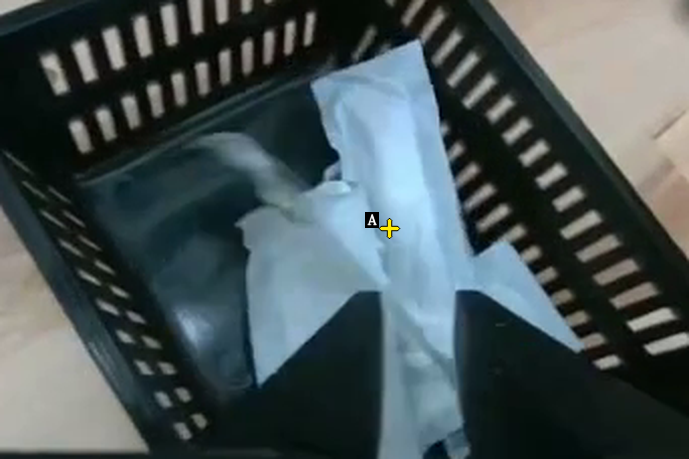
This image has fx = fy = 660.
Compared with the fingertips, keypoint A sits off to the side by 0.4 centimetres left.
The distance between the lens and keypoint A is 16.5 centimetres.
